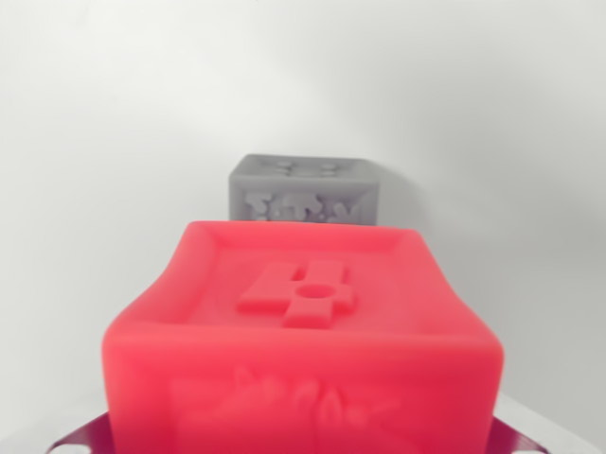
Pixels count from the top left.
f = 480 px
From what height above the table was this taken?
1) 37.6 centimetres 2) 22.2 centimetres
2

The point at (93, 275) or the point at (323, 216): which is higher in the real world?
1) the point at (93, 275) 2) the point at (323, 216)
2

